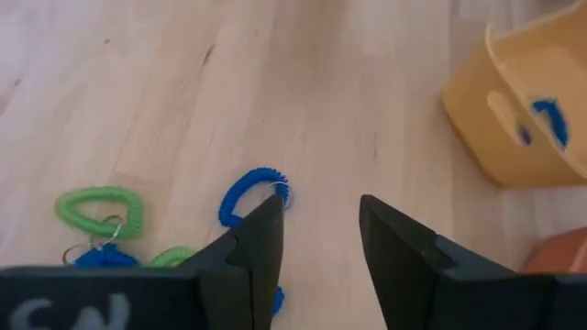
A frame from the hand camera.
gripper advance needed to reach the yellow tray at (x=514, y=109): 11.8cm
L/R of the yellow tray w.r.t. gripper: right
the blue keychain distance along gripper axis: 12.3cm
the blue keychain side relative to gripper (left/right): left
